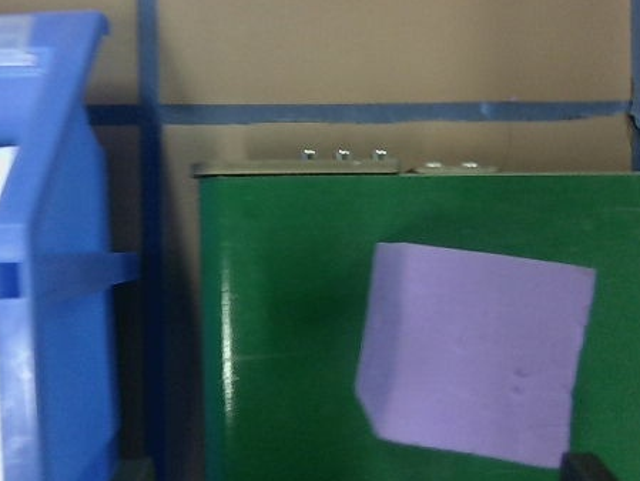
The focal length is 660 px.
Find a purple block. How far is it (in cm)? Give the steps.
Location: (475, 351)
Endpoints: (364, 336), (576, 369)
Size in the image = √((576 − 364)² + (369 − 336)²) = 215 px
True size ≈ 8.2 cm
Distance from the camera = focal length × true size / size in the image = 660 × 8.2 / 215 = 25.2 cm
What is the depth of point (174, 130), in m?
0.323
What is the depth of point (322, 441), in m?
0.252
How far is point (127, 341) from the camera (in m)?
0.321
